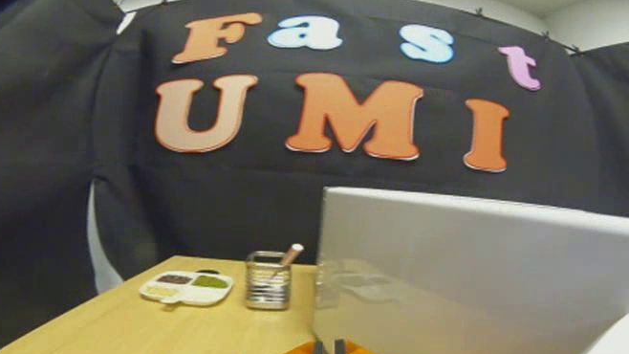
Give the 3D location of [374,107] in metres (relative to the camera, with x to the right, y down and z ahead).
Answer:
(0.173, -0.237, 0.875)

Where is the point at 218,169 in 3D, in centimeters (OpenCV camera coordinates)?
(-28.6, -3.1, 88.4)

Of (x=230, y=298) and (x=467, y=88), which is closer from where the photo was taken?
(x=230, y=298)

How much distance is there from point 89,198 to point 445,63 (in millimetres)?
1306

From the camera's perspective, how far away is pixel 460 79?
887 mm

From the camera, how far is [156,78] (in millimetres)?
922

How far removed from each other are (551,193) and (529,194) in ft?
0.387

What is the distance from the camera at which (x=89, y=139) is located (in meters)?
0.847

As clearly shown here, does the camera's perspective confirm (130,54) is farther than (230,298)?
Yes

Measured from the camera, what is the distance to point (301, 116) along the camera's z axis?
87.9cm

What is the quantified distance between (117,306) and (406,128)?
884 millimetres

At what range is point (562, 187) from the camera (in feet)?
2.904

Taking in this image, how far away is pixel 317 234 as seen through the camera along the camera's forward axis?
0.890 meters

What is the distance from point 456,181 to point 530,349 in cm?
84.5

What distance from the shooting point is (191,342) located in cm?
34.8

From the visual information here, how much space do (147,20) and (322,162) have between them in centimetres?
97.2

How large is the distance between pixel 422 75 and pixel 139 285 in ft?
3.307

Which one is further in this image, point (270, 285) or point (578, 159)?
point (578, 159)

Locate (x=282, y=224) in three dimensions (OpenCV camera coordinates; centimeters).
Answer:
(-9.6, 15.8, 89.2)

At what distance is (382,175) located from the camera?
881 millimetres

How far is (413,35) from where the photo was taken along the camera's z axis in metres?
0.905
